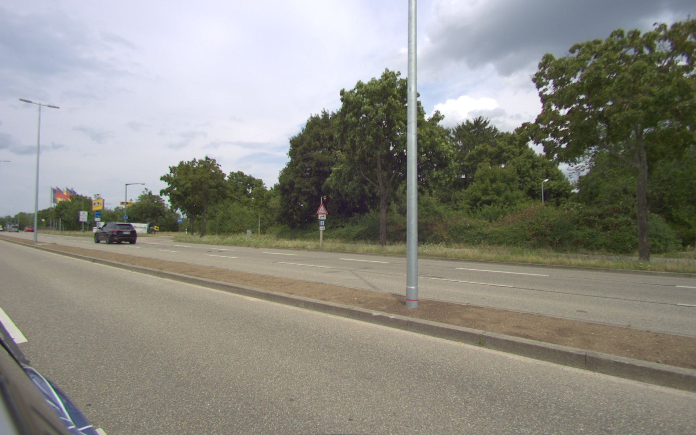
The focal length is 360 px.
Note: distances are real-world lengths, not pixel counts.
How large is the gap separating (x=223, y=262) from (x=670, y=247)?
843 inches

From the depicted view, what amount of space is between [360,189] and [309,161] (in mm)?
8582

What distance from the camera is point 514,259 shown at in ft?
51.3

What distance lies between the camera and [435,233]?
2599cm

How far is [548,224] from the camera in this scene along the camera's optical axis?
831 inches

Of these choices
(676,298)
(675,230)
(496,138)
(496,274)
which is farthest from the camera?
(496,138)

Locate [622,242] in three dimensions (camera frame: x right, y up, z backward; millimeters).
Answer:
(14395, -1324, -18599)

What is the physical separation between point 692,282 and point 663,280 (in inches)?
25.8

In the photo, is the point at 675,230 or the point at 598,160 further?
the point at 598,160

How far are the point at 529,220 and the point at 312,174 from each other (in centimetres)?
1924

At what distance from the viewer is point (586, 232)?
20.1 metres

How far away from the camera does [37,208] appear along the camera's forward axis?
88.3ft

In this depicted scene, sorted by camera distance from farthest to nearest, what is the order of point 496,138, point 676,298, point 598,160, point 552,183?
1. point 496,138
2. point 552,183
3. point 598,160
4. point 676,298

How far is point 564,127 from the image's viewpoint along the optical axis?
16.2 metres

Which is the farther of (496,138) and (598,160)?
(496,138)

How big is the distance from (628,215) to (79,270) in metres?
25.2

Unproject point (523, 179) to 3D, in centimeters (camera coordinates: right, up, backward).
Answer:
(1906, 373, -3806)

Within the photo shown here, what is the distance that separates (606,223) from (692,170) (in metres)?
4.32

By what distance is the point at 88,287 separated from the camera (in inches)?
352

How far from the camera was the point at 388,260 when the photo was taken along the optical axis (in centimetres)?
1769

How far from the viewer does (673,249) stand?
17.5 metres

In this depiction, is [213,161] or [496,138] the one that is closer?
[213,161]

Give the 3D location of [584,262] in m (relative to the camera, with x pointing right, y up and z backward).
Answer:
(9.34, -1.75, -13.95)
